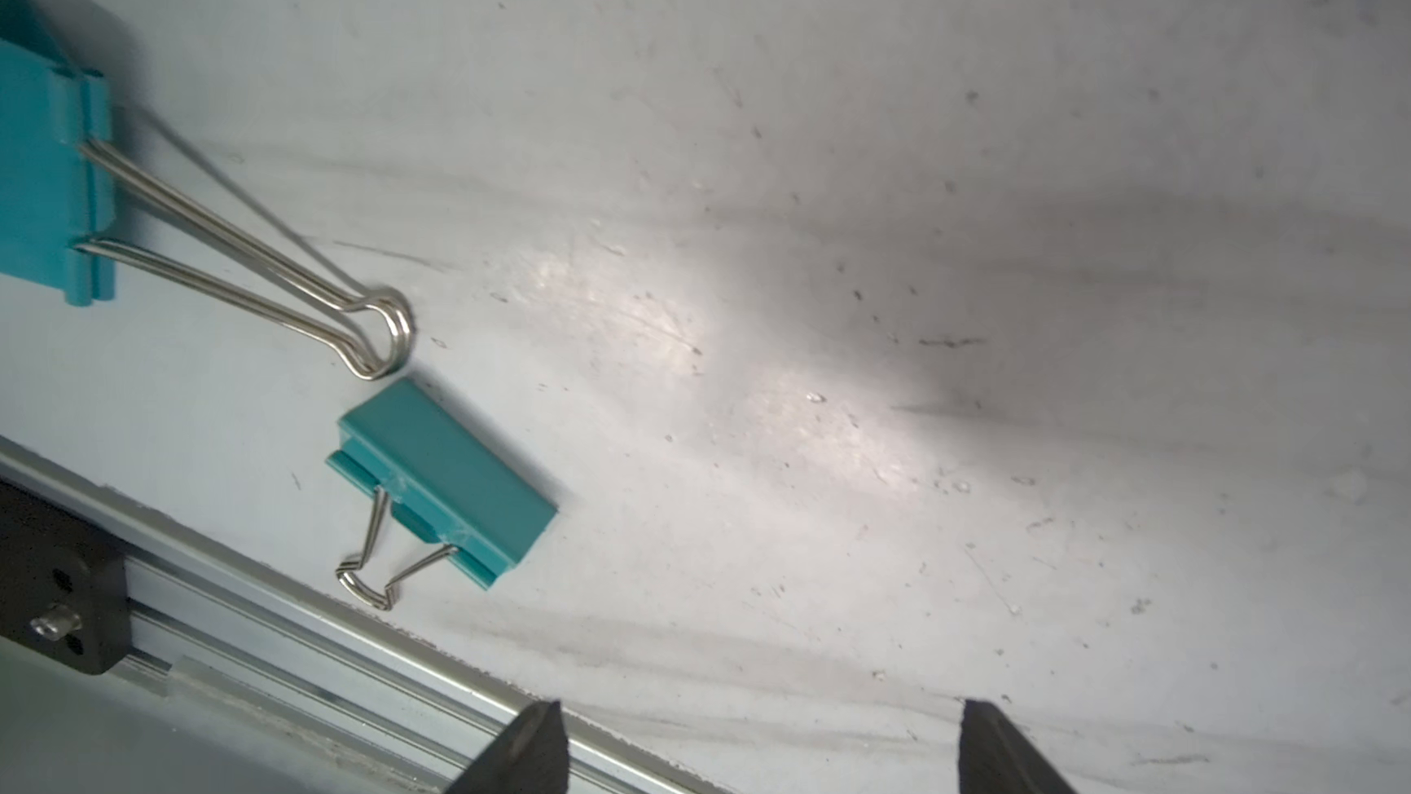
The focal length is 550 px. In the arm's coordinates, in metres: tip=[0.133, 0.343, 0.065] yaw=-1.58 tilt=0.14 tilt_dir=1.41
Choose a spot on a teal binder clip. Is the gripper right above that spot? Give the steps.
Teal binder clip: at (410, 458)
Spot straight below the gripper: (796, 538)
Offset right in the picture ≈ -0.090 m
Offset up in the picture ≈ 0.023 m
Picture right, in the arm's axes = (cos(yaw), sin(yaw)) = (cos(-1.58), sin(-1.58)) = (-0.009, -1.000)
Picture up, in the arm's axes = (-sin(yaw), cos(yaw)) = (1.000, -0.009)
Move = offset right · picture right + offset up · picture up = -0.090 · (-0.009, -1.000) + 0.023 · (1.000, -0.009) = (0.024, 0.090) m
Goal = tip + move = (0.133, 0.343) + (0.024, 0.090) = (0.157, 0.433) m
Length of the move = √(0.024² + 0.090²) = 0.093 m
Lined up (within 0.02 m)? 0.093 ≥ 0.02, so no
